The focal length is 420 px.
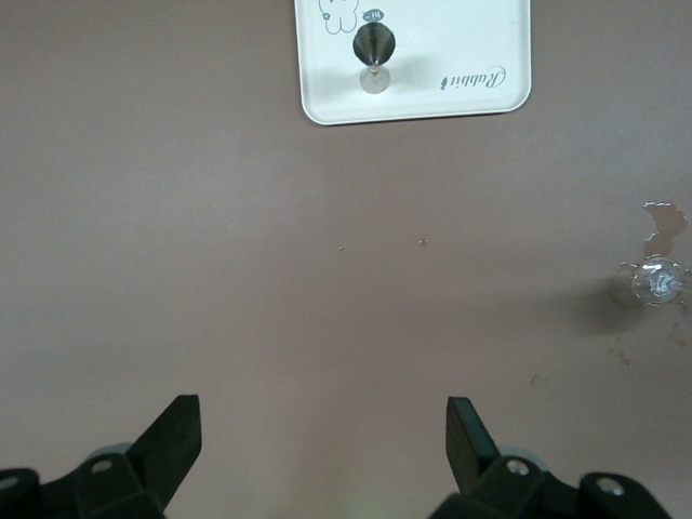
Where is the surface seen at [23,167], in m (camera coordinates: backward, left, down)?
(-0.609, 0.478, -0.143)

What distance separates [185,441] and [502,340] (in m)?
0.546

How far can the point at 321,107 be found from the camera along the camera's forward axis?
22.72 inches

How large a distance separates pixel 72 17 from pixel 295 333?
21.34 inches

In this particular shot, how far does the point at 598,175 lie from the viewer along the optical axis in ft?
1.876

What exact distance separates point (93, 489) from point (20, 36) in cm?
73.4

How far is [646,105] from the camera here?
557 millimetres

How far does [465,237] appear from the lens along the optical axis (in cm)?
59.2

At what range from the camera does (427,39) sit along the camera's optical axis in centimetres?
56.0

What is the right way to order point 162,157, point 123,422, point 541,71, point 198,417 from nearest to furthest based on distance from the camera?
point 198,417 → point 541,71 → point 162,157 → point 123,422

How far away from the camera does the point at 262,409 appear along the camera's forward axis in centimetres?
64.0

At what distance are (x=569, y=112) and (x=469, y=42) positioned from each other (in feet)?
0.540

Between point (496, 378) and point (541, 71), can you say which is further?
point (496, 378)

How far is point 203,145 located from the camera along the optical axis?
0.594 metres

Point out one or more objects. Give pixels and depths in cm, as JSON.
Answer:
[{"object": "tray", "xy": [476, 64], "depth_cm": 56.0}]

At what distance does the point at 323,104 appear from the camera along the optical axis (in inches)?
22.69

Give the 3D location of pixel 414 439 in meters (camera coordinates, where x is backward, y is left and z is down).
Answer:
(-0.633, -0.099, 0.266)

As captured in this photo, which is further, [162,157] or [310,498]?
[310,498]
